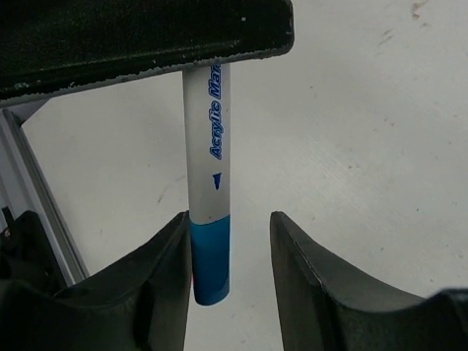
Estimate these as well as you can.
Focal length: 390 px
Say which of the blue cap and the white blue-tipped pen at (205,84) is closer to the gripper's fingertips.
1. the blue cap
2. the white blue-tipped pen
1. the blue cap
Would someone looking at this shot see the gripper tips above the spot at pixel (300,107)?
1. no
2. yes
1. no
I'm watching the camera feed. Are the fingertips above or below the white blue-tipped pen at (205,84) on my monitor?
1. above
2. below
2. below
